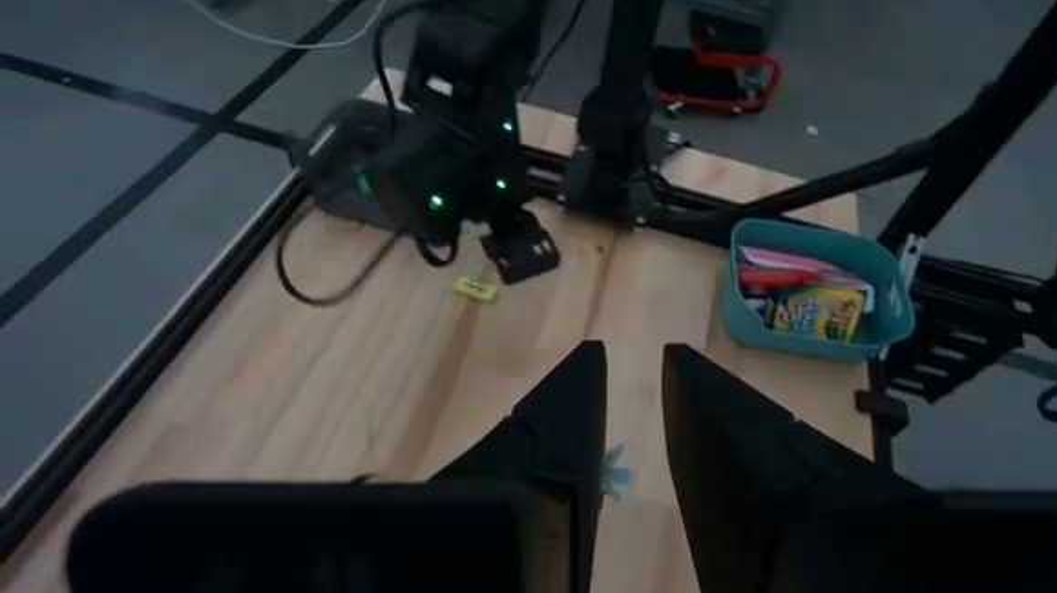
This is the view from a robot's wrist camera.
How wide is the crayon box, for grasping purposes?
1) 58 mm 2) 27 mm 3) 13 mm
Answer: 1
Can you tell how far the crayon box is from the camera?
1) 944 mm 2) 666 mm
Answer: 2
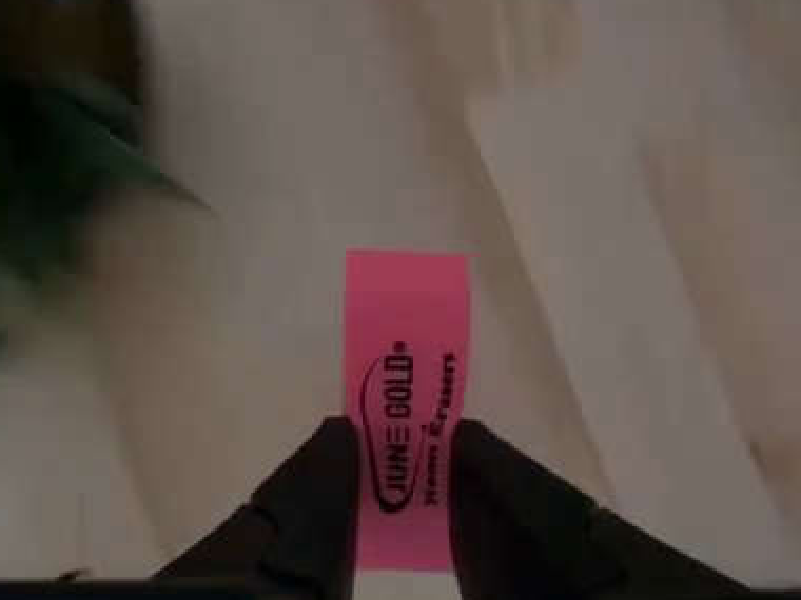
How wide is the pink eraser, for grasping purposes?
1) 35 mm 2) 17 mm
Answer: 2
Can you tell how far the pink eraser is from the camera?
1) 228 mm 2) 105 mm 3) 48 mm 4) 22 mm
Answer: 2
